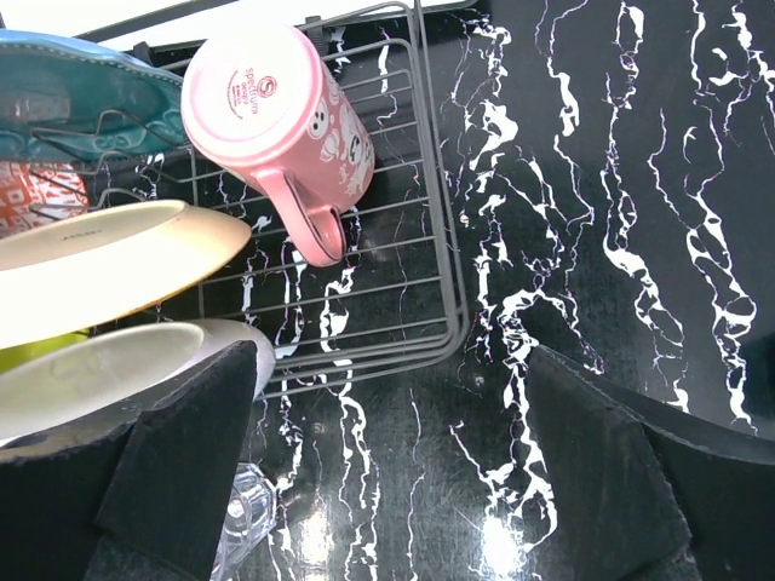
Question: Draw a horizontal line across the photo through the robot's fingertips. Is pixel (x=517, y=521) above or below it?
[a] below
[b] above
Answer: [a] below

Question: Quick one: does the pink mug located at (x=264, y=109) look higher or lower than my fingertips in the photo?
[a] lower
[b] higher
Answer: [b] higher

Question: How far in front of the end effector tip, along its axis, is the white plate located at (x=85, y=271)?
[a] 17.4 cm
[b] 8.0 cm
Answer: [b] 8.0 cm

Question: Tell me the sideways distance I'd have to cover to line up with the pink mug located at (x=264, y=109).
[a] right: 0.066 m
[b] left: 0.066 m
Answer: [b] left: 0.066 m

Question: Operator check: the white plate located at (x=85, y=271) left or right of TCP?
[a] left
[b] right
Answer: [a] left

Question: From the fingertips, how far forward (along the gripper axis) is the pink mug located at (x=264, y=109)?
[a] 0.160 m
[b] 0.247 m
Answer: [a] 0.160 m

